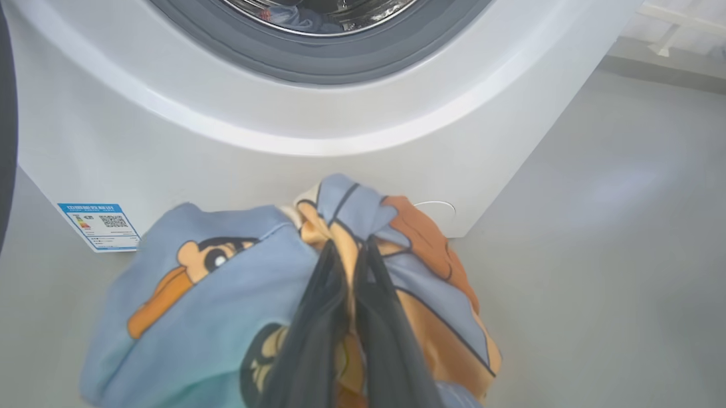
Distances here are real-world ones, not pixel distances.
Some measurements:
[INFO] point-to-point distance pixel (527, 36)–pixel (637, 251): 60.8 cm
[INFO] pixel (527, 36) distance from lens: 30.0 cm
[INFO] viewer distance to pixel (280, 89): 30.2 cm
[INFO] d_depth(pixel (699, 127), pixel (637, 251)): 42.0 cm
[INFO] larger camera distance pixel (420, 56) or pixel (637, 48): pixel (637, 48)
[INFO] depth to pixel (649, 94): 117.4 cm
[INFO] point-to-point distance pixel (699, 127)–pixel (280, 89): 149.5 cm
